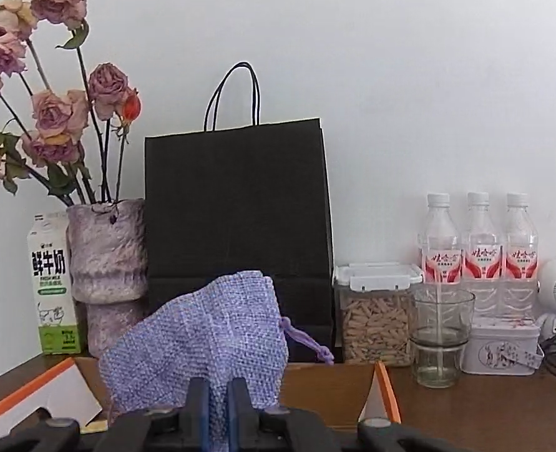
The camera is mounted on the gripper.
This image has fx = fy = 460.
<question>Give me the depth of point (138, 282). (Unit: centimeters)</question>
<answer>It's about 64.7 cm away.</answer>
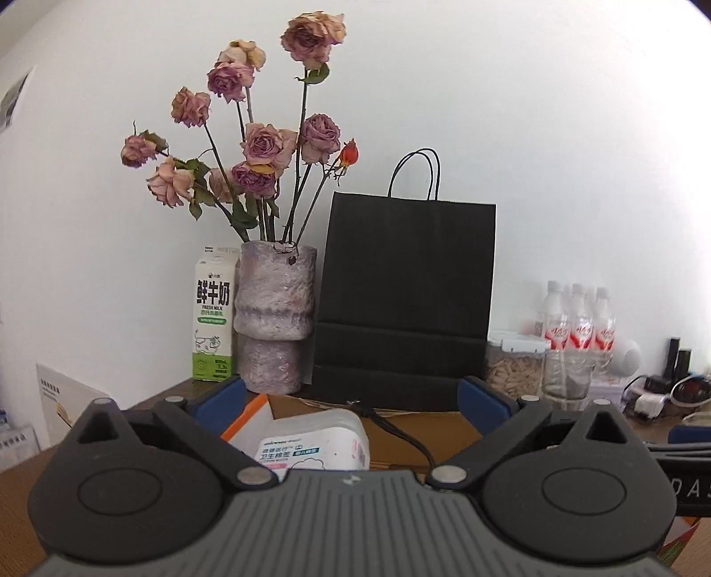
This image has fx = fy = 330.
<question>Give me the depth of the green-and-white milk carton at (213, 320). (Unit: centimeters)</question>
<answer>It's about 51.9 cm away.</answer>
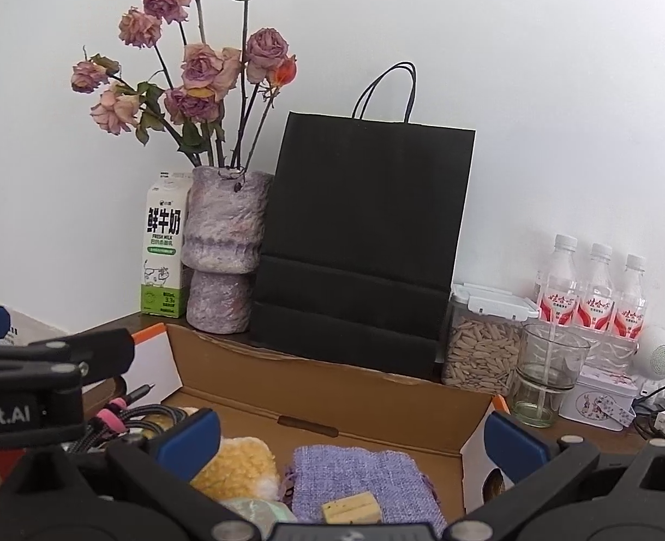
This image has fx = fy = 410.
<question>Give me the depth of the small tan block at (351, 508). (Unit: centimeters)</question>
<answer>It's about 20.1 cm away.</answer>
